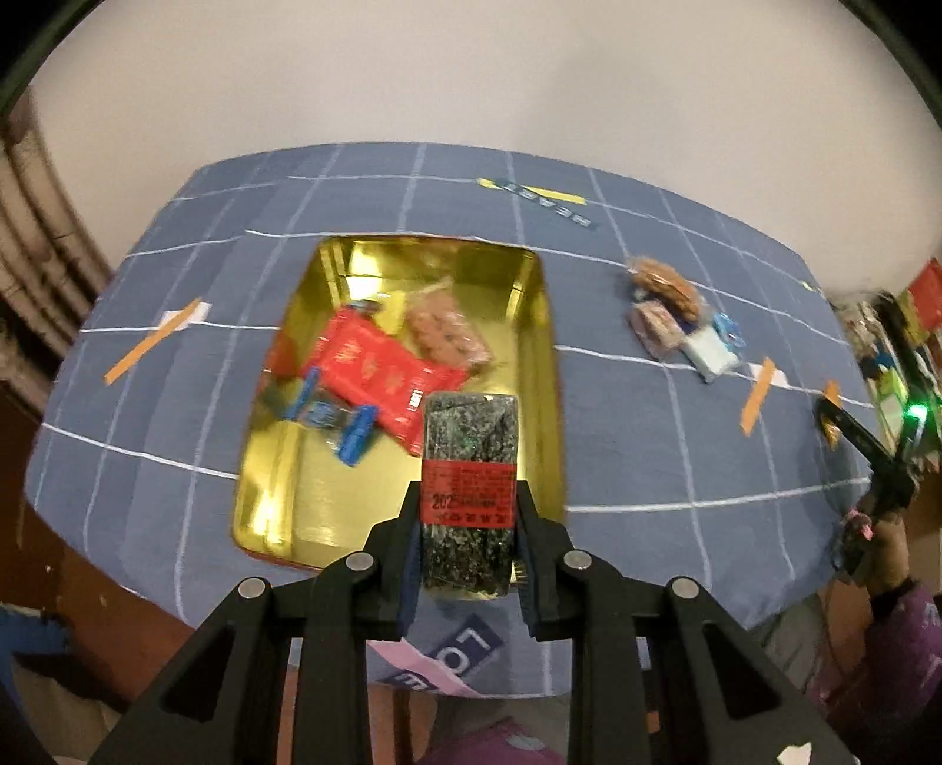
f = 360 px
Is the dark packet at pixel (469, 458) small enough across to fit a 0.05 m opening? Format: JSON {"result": true}
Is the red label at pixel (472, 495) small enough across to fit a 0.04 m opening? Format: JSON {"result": true}
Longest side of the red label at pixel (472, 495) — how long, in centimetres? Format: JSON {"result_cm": 2.5}
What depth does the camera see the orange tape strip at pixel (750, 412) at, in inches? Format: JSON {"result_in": 10.9}
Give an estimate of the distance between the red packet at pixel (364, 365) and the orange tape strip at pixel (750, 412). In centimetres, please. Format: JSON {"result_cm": 35.0}
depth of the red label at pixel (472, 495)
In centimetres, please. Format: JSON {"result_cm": 9.5}
